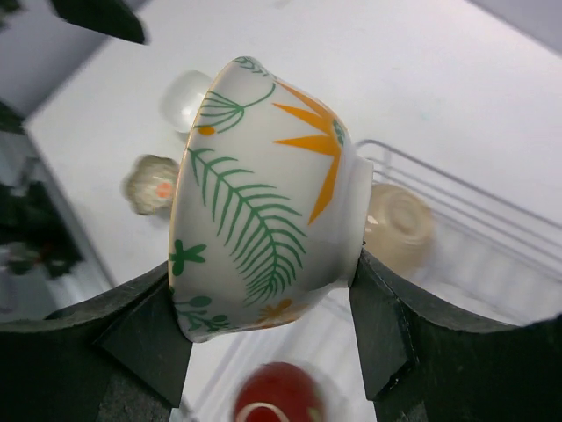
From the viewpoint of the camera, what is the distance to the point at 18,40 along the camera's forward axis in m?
0.648

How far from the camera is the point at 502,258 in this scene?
41.8 cm

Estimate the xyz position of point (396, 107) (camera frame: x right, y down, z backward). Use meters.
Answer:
(0.158, -0.148, -0.501)

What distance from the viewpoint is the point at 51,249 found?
0.600 meters

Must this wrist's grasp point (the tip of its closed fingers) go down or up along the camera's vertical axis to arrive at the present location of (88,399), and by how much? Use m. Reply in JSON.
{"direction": "down", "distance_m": 0.019}

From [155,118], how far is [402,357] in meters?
0.634

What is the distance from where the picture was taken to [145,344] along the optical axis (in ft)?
0.290

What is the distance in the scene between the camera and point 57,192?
638 mm

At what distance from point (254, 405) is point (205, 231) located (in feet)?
1.121

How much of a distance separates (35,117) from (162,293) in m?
0.809

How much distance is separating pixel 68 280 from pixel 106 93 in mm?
357

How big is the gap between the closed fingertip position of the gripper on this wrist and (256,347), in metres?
0.368

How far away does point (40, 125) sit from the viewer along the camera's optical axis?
0.698 metres

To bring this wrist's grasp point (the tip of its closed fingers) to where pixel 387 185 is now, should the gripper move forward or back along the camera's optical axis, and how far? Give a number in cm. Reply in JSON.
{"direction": "forward", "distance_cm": 22.5}

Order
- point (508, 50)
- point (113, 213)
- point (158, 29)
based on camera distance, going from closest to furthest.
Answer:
1. point (508, 50)
2. point (113, 213)
3. point (158, 29)

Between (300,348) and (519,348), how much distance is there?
44.7 cm

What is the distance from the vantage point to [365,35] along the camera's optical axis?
54.3 centimetres

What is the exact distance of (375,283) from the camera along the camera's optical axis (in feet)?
0.327

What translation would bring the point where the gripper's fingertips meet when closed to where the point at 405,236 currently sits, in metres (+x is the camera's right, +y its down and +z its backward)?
(0.122, 0.008, -0.193)

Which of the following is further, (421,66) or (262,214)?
(421,66)

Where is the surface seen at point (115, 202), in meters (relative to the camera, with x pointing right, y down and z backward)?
(-0.301, -0.012, -0.599)

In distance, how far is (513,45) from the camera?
0.476 m

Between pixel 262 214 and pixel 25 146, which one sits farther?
pixel 25 146

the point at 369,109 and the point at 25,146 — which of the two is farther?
the point at 25,146

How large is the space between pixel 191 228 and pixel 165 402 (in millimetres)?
54

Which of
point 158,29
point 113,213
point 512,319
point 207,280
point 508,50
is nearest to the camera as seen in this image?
point 207,280

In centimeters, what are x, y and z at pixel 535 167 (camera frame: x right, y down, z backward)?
(31.3, -5.3, -43.2)
